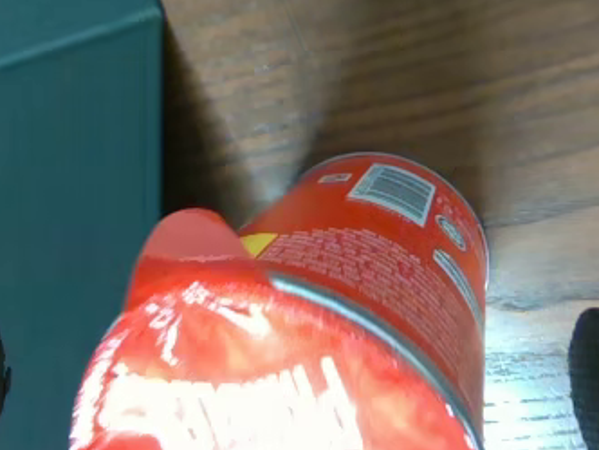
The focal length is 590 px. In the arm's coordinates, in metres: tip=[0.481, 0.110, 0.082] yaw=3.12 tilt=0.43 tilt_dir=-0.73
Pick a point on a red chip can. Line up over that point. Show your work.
Red chip can: at (289, 358)
Going straight down, the gripper lands at: (276, 357)
Gap right in the picture ≈ 0.004 m
Gap up in the picture ≈ 0.003 m
Picture right, in the arm's axes = (cos(yaw), sin(yaw)) = (cos(3.12), sin(3.12)) = (-1.000, 0.022)
Picture up, in the arm's axes = (-sin(yaw), cos(yaw)) = (-0.022, -1.000)
Move = gap right · picture right + gap up · picture up = 0.004 · (-1.000, 0.022) + 0.003 · (-0.022, -1.000) = (-0.004, -0.003) m
Target = tip + move = (0.481, 0.110) + (-0.004, -0.003) = (0.477, 0.107) m
Length of the move = √((-0.004)² + (-0.003)²) = 0.005 m
Lined up before moving (within 0.02 m)? 0.005 < 0.02, so yes
